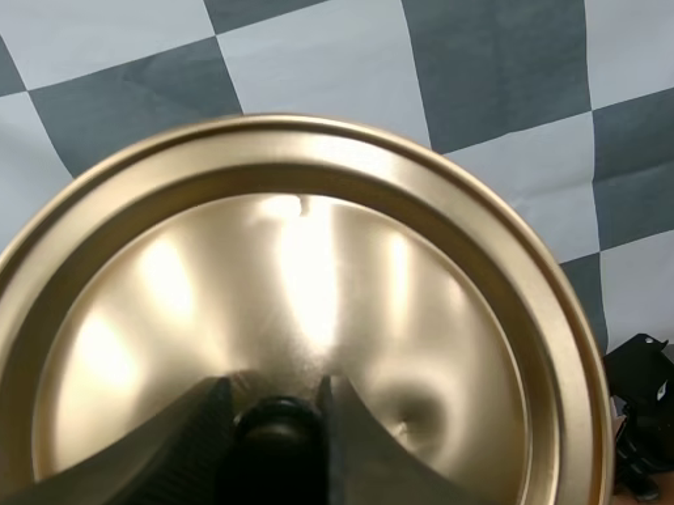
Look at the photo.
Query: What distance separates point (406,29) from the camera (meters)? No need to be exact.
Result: I'd say 0.45 meters.
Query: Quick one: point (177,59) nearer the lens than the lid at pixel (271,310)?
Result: no
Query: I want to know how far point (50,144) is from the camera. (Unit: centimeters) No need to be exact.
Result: The depth is 44 centimeters.
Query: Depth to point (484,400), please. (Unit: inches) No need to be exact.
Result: The depth is 6 inches.
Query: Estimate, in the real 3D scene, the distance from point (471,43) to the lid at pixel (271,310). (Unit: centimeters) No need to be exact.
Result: 39 centimeters
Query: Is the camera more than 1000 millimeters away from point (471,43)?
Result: no
